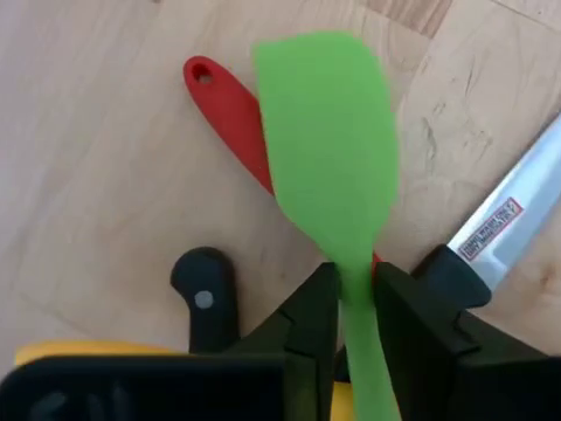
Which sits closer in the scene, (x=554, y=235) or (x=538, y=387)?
(x=538, y=387)

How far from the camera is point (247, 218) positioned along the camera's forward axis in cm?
13.8

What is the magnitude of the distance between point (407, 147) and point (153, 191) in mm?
93

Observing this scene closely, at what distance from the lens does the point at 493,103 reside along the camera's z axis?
0.124 meters

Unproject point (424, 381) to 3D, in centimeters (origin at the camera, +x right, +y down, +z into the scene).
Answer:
(2.6, 3.1, 6.6)

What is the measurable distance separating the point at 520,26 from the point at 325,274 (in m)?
0.111

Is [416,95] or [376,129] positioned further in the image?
[416,95]

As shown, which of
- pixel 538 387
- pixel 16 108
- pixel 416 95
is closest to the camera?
pixel 538 387

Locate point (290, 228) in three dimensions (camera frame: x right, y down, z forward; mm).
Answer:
(4, 6, 135)

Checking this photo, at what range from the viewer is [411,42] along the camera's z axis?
12.9 centimetres

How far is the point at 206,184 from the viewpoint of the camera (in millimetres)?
140

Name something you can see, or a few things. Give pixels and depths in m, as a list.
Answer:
- green spatula (333, 176): 0.104 m
- red spoon (228, 110): 0.130 m
- steel knife (526, 193): 0.120 m

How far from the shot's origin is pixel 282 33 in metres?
0.136

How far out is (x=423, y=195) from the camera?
12.7 cm

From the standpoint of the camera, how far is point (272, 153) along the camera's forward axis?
0.106 metres

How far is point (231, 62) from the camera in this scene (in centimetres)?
13.9

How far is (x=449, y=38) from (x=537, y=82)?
0.034 meters

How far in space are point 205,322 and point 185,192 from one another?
0.047 m
